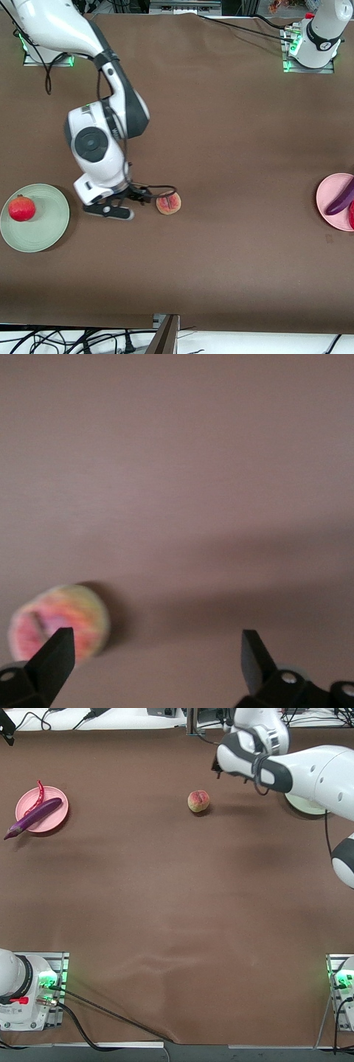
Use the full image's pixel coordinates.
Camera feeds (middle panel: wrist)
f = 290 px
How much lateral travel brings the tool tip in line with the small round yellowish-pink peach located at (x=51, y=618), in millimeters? left: 85 millimeters
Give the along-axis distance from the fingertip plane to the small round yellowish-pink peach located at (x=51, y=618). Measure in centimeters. 5.2 centimeters
